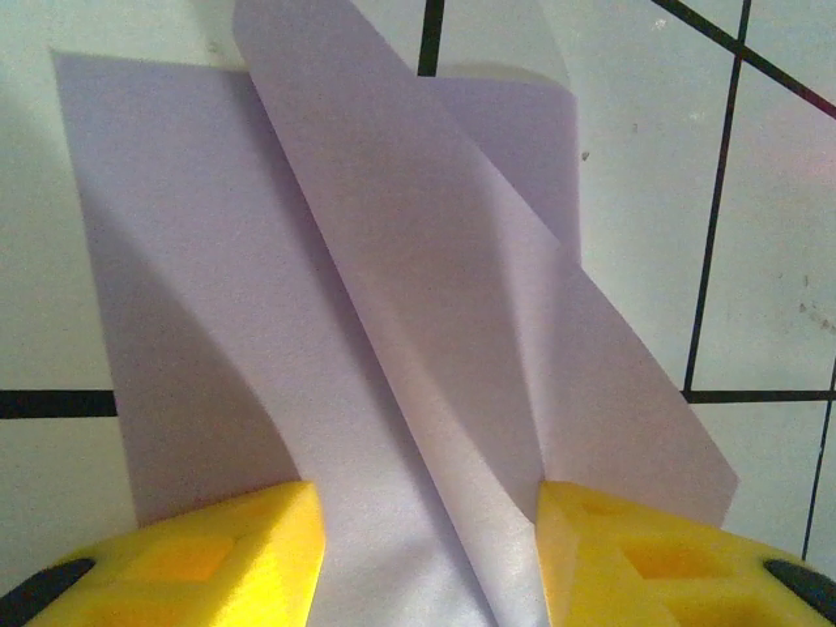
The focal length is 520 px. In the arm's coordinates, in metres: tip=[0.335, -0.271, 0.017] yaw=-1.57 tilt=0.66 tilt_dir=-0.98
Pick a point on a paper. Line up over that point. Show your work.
Paper: pixel (520, 379)
Spot straight below the gripper: (394, 483)
Offset right in the picture ≈ 0.027 m
Offset up in the picture ≈ 0.019 m
Picture right, in the arm's axes = (cos(yaw), sin(yaw)) = (cos(-1.57), sin(-1.57)) = (0.001, -1.000)
Picture up, in the arm's axes = (-sin(yaw), cos(yaw)) = (1.000, 0.001)
Move = offset right × picture right + offset up × picture up = 0.027 × (0.001, -1.000) + 0.019 × (1.000, 0.001) = (0.019, -0.027) m
Target = tip + move = (0.335, -0.271) + (0.019, -0.027) = (0.354, -0.298) m
Distance to move = √(0.019² + (-0.027)²) = 0.033 m
Lined up before the move (within 0.02 m)? 0.033 ≥ 0.02, so no
